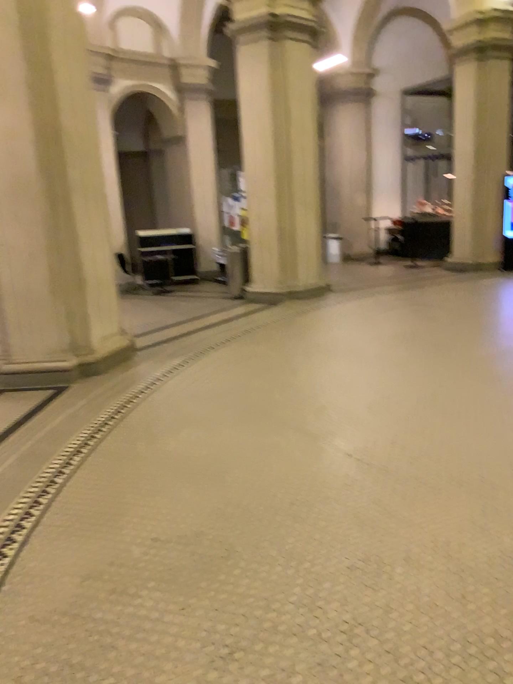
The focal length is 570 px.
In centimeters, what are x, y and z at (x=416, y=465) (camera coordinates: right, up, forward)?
(93, -75, 325)

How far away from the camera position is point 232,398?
448 centimetres

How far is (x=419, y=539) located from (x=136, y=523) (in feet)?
4.46

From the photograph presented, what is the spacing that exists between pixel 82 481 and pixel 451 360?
3181 millimetres

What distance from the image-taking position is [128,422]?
415cm

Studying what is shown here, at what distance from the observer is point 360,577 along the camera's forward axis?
232cm

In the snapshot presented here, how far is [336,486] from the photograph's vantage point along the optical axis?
306 cm

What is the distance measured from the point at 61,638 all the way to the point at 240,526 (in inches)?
36.9

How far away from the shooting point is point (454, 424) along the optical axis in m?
3.78

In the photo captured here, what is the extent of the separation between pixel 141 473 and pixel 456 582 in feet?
6.09

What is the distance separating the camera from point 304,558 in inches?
97.0

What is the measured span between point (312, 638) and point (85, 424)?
2.60 metres

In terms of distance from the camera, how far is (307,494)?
118 inches

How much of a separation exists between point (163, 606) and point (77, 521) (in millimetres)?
866

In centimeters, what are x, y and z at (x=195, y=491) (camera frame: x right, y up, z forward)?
(-33, -86, 311)

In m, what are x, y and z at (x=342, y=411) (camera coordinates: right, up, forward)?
(0.62, -0.55, 4.09)

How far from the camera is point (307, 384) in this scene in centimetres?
459

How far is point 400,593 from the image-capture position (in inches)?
87.0
